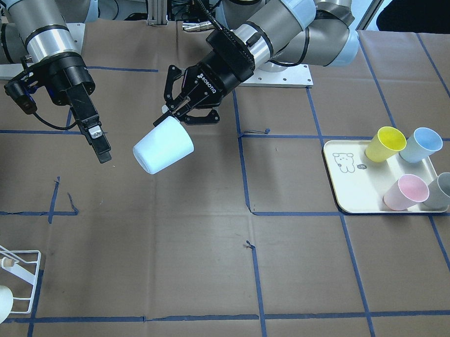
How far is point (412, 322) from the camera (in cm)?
76.0
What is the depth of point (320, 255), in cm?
82.6
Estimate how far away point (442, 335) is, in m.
0.748
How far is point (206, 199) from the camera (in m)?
0.881
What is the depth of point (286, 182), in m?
0.915
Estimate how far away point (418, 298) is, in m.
0.782
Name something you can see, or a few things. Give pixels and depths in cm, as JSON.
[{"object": "grey plastic cup", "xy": [449, 187], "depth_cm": 87.6}, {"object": "wooden rack rod", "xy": [1, 262], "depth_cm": 60.9}, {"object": "pink plastic cup", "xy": [409, 191], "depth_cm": 87.6}, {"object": "yellow plastic cup", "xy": [389, 141], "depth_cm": 93.8}]
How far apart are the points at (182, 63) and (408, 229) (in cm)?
79.3
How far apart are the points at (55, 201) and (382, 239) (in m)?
0.823
